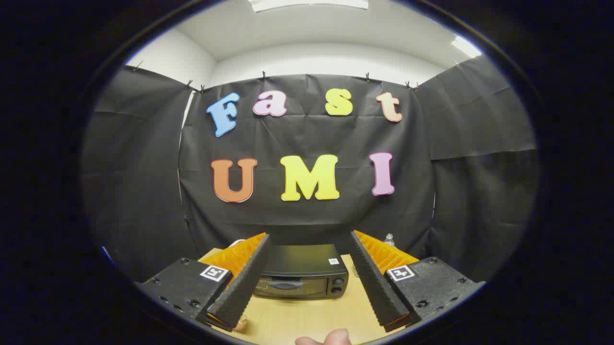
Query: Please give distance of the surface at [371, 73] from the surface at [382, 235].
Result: 152.6 centimeters.
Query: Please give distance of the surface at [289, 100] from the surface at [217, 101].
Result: 65.5 centimeters.
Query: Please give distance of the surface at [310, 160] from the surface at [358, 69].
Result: 109.7 centimeters.
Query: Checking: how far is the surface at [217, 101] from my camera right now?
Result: 98.3 centimeters.
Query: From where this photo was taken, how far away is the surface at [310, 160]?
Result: 94.0 centimeters.
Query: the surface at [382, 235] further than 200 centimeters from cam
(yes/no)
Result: No.
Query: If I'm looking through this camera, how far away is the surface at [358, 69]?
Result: 102.2 centimeters.
